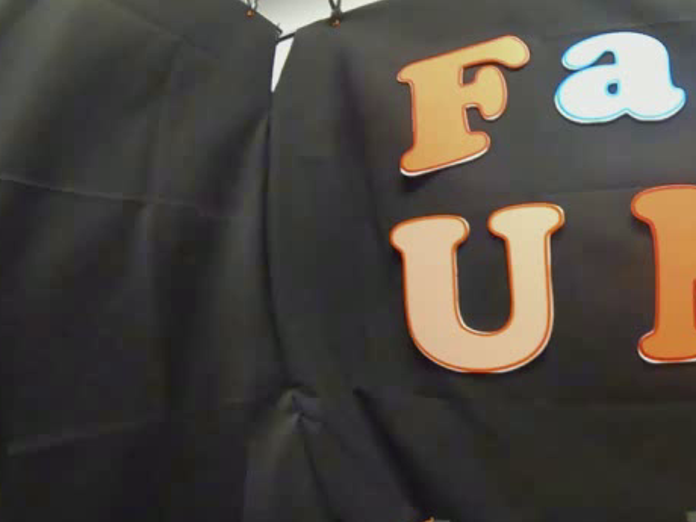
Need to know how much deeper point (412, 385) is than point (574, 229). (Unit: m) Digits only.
0.16
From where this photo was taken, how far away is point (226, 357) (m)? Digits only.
0.88
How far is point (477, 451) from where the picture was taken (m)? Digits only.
0.78
